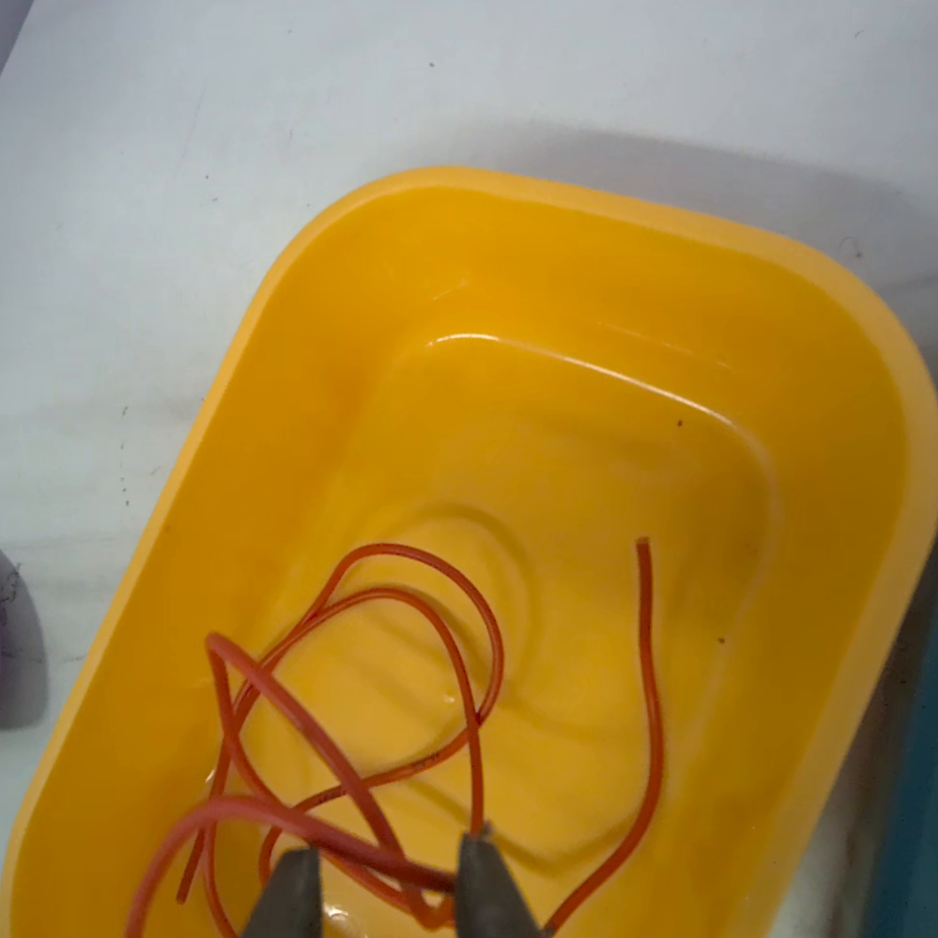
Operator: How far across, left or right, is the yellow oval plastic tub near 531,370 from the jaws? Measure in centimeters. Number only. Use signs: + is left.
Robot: -5.1
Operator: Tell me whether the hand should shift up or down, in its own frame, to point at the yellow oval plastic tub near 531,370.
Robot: up
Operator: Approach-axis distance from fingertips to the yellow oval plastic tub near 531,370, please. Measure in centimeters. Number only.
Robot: 14.4
